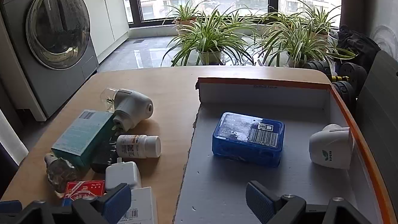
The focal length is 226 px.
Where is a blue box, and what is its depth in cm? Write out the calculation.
Location: (247, 138)
Edge pixels: (214, 132), (282, 145)
Apparent size = √((282 − 214)² + (145 − 132)²) = 69 px
True size ≈ 8.3 cm
Depth = focal length × true size ÷ apparent size = 226 × 8.3 ÷ 69 = 27.2 cm
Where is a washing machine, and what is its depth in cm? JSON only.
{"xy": [48, 41], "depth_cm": 88.4}
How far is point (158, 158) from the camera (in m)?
0.294
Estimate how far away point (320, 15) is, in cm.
121.8
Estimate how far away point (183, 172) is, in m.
0.273
